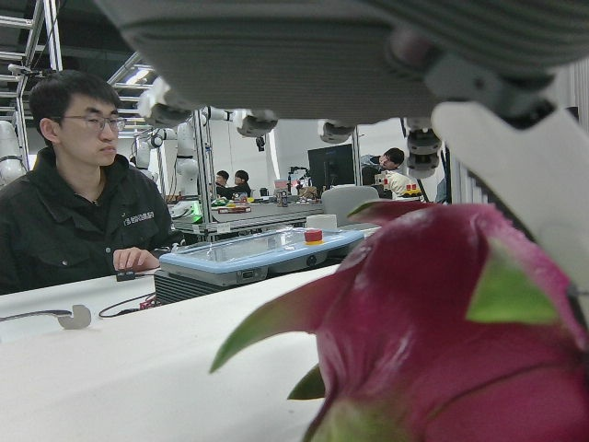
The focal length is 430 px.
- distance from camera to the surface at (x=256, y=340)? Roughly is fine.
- 127 millimetres
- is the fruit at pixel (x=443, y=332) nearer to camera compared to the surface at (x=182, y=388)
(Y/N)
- Y
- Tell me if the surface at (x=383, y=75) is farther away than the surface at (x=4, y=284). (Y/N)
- N
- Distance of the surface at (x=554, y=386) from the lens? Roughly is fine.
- 90 millimetres
